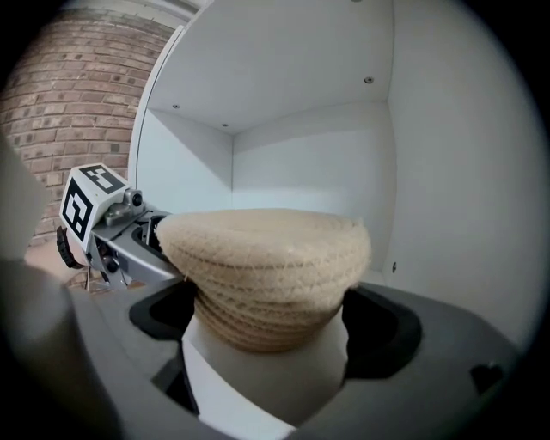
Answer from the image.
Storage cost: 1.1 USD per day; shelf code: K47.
what is distance of the spot at (267, 267) to the camera
Use centimeters. Use a full sentence. Answer: The range from the camera to the spot at (267, 267) is 5.3 cm.
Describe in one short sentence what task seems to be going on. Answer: A gripper seems to be placing a woven basket into a white cabinet or taking it out.
What depth does the camera see point (367, 152) at (centimeters)? Use a full sentence. Answer: In this image, the depth of point (367, 152) is roughly 18.1 cm.
Would you say point (332, 206) sits under 40 cm away from the camera? Answer: yes
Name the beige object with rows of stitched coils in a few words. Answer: A woven rope basket.
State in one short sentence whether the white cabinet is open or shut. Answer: The white cabinet is open.
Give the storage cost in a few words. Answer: 1.1 USD per day
